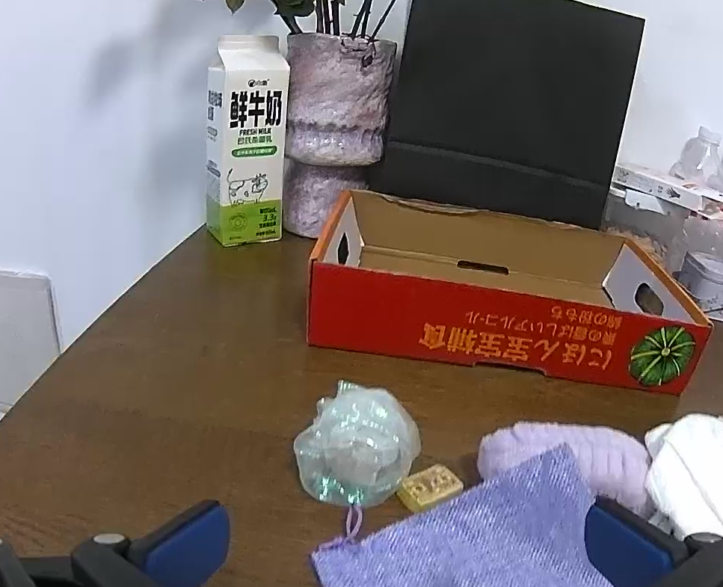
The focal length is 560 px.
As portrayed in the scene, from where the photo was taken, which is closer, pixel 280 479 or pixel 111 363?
pixel 280 479

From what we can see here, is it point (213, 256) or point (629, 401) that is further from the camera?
point (213, 256)

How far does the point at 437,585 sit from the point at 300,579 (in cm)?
6.5

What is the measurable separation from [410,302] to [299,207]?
0.288m

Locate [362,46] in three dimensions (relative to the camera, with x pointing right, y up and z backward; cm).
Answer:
(-0.2, 26.1, -54.8)

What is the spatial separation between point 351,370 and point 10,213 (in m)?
0.761

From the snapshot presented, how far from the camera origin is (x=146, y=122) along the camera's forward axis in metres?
0.738

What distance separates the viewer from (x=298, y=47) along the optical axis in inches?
22.28

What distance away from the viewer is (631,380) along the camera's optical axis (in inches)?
16.32

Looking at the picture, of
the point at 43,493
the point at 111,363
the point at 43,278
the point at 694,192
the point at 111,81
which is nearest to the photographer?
the point at 43,493

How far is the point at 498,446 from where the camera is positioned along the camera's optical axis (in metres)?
0.278

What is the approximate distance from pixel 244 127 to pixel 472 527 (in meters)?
0.463

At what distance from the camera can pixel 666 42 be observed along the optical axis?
594 millimetres

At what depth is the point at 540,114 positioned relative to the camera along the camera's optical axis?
56.1cm

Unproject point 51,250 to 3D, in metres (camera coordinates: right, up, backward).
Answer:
(-0.525, 0.087, -0.845)

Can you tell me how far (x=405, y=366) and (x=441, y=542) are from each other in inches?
7.26

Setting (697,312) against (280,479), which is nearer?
(280,479)

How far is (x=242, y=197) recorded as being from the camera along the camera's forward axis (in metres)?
0.596

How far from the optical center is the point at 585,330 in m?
0.399

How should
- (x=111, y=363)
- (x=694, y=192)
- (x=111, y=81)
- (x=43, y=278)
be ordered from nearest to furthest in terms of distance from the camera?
(x=111, y=363) < (x=694, y=192) < (x=111, y=81) < (x=43, y=278)

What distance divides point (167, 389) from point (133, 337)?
83 millimetres

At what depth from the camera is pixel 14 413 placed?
319 millimetres

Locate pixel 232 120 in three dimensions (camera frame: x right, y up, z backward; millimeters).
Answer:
(-135, 182, -554)
